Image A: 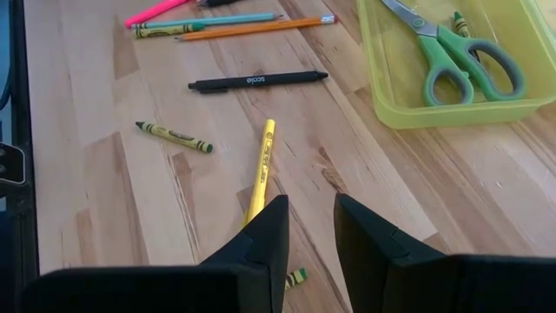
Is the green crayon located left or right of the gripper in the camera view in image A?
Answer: left
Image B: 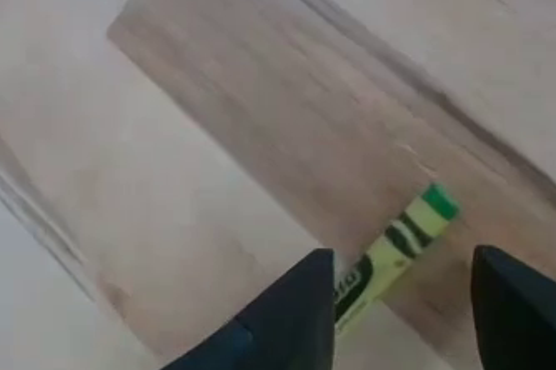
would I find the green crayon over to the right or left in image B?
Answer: right
